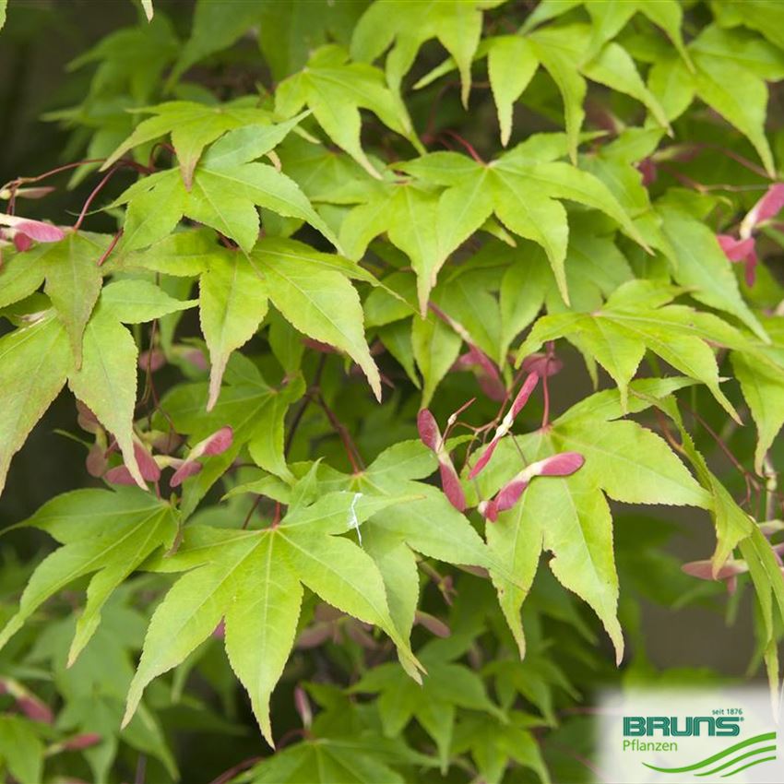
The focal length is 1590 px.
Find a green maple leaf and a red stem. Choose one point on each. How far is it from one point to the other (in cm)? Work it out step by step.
Green maple leaf: at (267, 593), depth ≈ 35.9 cm
Red stem: at (93, 196), depth ≈ 39.3 cm
Difference in the image plane ≈ 10.4 cm
Depth difference = 39.3 − 35.9 = 3.4 cm
Straight-line distance = √(difference in the image plane² + depth difference²) = √(10.4² + 3.4²) = 10.9 cm
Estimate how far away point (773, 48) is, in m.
0.45
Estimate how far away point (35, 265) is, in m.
0.37
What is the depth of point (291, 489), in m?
0.38
